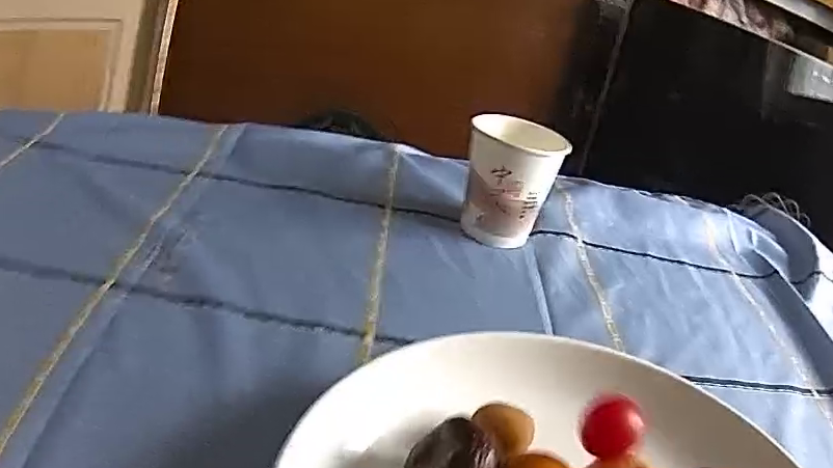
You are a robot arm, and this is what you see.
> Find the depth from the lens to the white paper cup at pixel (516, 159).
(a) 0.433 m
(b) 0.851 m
(a)
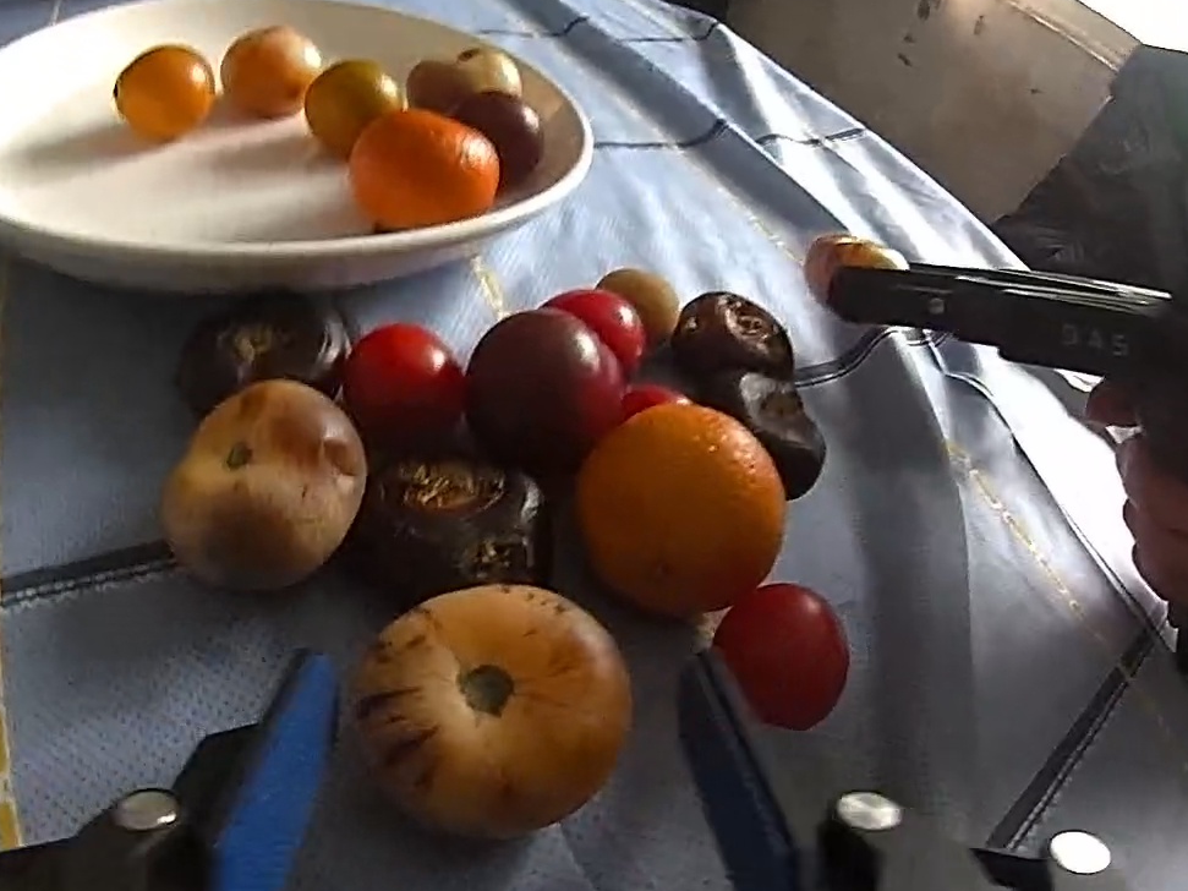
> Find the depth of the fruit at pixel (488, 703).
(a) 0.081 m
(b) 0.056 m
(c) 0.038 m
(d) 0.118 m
(d)
